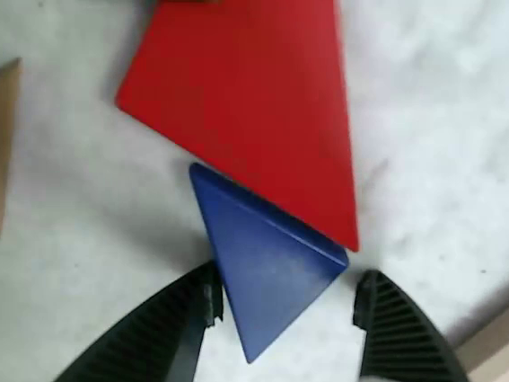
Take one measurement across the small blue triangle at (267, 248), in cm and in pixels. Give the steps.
Physical span: about 3.2 cm
Opposite edges: (217, 264), (318, 233)
Apparent span = sqrt((318 - 217)^2 + (264 - 233)^2) = 106 px
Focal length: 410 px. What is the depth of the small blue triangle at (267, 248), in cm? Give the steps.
Depth = focal length * physical span / apparent span = 410 * 3.2 / 106 = 12.4 cm
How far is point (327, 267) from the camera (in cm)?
12.3
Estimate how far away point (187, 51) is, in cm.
9.7
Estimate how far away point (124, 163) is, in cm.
11.3
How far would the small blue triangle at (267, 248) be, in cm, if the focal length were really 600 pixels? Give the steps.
Depth = focal length * physical span / apparent span = 600 * 3.2 / 106 = 18.1 cm
